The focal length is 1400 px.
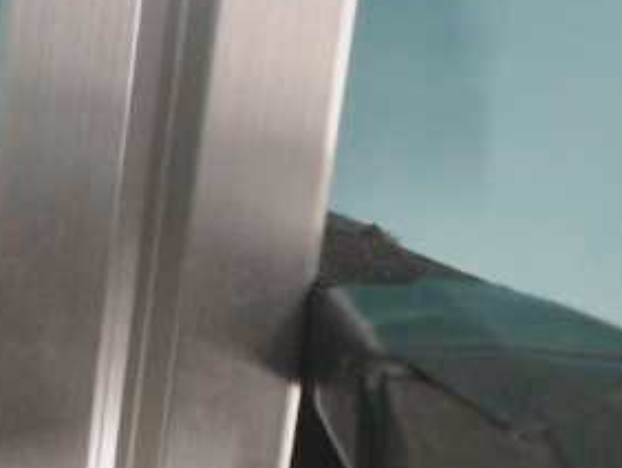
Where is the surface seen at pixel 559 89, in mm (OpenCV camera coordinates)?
(31, -18, 183)

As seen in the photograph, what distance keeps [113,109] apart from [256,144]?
0.012 meters

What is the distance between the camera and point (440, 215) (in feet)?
0.615

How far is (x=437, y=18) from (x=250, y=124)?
0.068m

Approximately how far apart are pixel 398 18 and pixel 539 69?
0.78 inches

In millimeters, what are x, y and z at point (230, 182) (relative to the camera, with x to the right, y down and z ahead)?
(-7, -4, 116)

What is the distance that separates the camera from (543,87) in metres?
0.182

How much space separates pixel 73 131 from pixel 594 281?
99 millimetres

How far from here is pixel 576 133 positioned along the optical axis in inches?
7.28

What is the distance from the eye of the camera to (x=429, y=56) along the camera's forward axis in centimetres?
17.8

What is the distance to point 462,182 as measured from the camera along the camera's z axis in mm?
184

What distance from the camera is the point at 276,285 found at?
0.392 feet

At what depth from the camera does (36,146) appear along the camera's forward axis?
0.113 meters

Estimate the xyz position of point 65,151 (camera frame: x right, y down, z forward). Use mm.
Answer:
(-20, -7, 114)

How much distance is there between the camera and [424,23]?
0.580ft

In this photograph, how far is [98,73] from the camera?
11.3 centimetres
